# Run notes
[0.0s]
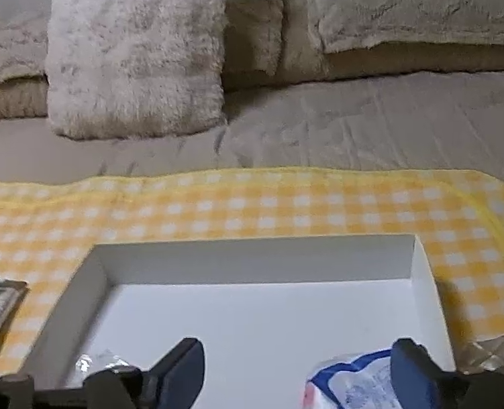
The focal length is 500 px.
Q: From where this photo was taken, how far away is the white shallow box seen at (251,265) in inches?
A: Approximately 18.5 in
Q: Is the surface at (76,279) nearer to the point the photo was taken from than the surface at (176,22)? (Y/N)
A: Y
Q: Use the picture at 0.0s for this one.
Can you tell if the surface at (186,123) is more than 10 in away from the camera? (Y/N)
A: Y
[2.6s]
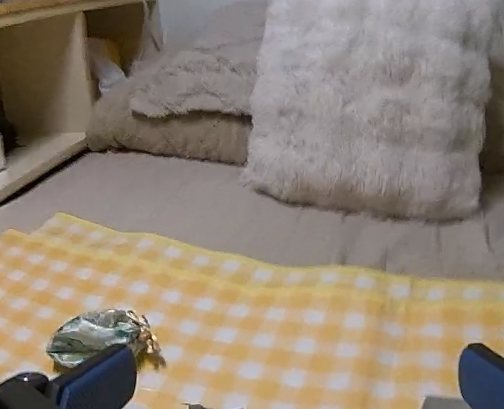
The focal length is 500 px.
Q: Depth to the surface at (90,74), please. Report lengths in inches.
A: Approximately 37.2 in
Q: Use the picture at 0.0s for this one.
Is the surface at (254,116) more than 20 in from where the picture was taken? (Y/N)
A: Y
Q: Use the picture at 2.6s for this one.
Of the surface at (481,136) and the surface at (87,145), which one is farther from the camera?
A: The surface at (87,145)
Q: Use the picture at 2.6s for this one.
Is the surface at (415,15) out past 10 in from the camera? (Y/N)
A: Y
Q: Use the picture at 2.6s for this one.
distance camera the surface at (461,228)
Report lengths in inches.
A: Approximately 24.0 in
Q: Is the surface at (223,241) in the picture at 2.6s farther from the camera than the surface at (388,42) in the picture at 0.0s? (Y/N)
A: N
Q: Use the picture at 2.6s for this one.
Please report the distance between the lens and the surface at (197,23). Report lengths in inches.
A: Approximately 46.9 in
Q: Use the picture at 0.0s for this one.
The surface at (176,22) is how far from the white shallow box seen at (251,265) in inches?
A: Approximately 19.3 in
